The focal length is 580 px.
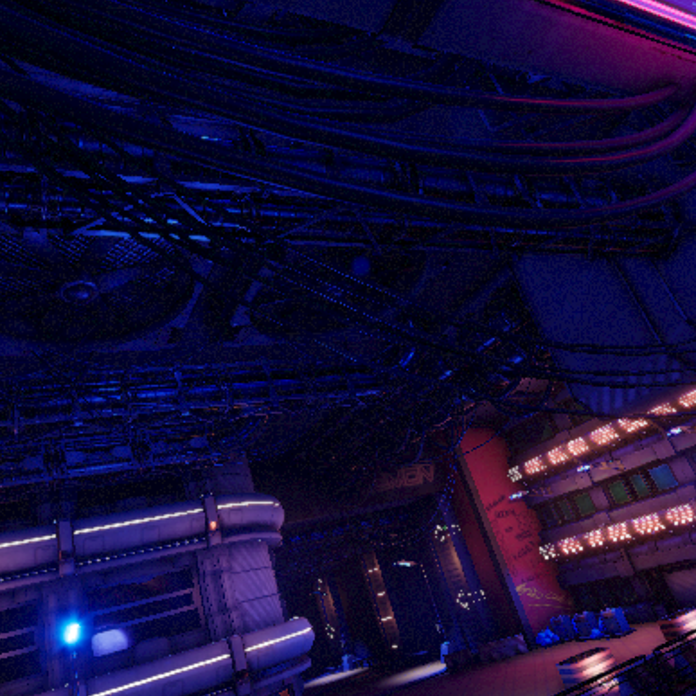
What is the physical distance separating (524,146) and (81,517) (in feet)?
63.9

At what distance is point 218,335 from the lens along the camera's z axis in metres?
14.7

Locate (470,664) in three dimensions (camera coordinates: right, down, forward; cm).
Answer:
(639, 1697, 3162)

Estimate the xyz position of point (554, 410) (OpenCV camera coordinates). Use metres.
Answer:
(1.41, 0.43, 4.13)

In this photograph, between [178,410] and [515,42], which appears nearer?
[515,42]

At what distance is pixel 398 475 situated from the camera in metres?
35.5

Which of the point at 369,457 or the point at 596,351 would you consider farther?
the point at 369,457

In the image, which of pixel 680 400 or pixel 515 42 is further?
pixel 680 400

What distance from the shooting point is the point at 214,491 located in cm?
2131

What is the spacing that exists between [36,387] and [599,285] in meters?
14.4

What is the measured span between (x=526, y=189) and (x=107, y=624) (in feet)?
58.4

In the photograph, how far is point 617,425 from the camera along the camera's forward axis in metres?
30.7

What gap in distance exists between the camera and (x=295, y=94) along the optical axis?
443 centimetres

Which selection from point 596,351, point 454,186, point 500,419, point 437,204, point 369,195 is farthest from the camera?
point 500,419

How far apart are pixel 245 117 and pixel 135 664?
19.7 m

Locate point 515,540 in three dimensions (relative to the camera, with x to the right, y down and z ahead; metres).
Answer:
(9.61, 11.28, 34.82)

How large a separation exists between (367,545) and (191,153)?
37874mm

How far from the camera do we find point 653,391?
1543 centimetres

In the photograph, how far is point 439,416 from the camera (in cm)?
2495

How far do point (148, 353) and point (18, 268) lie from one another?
6445 millimetres

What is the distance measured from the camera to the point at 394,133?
3489 mm

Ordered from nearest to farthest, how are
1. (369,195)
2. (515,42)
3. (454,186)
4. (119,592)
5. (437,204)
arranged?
(369,195), (437,204), (515,42), (454,186), (119,592)

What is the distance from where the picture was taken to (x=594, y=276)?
52.2ft
